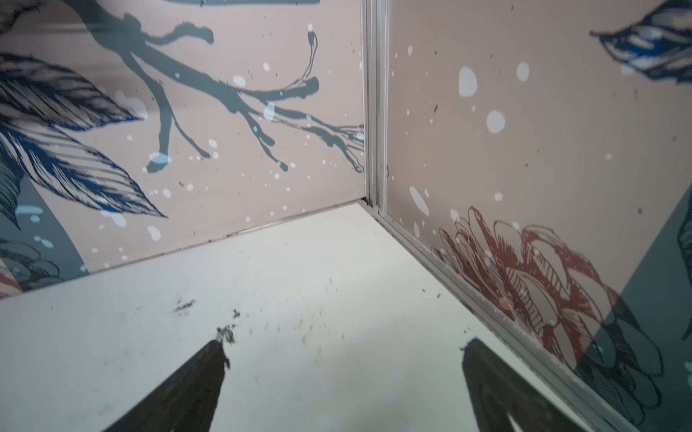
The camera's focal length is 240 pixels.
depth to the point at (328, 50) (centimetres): 44
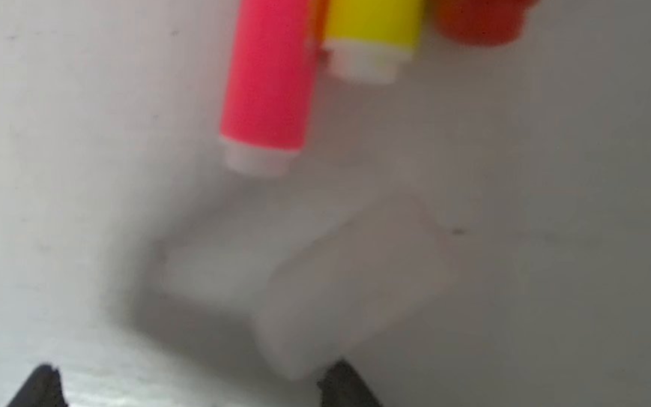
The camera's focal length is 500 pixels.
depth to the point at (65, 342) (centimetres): 11
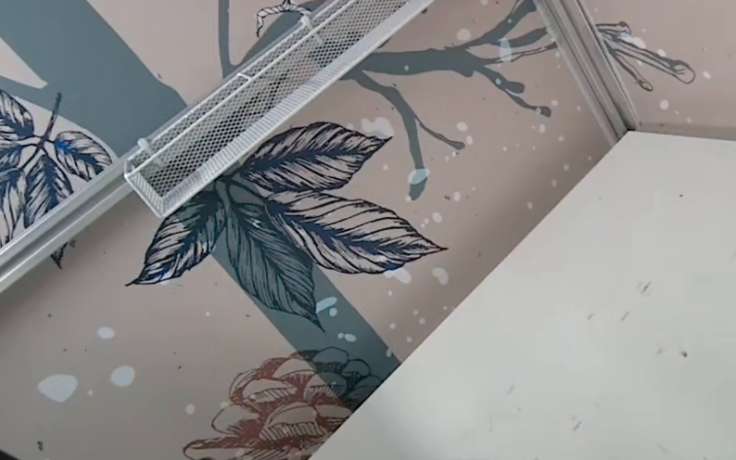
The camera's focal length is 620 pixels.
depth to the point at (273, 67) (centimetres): 70
